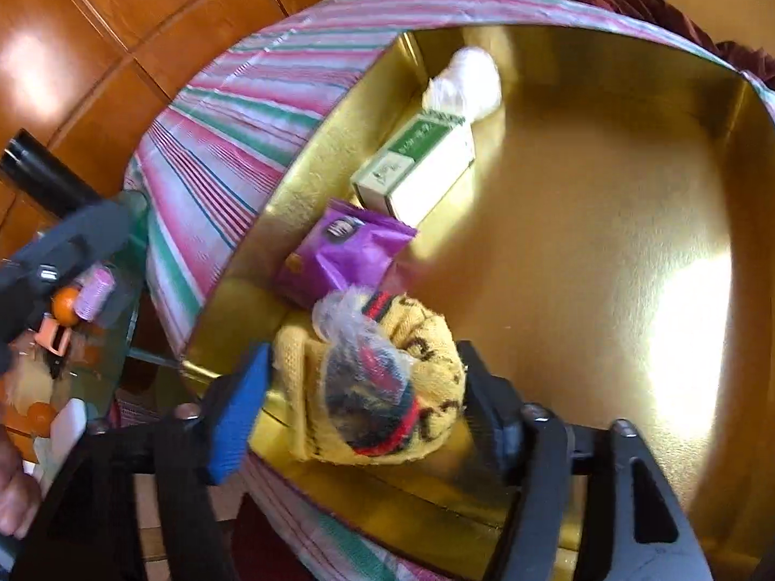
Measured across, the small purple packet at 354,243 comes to 56mm.
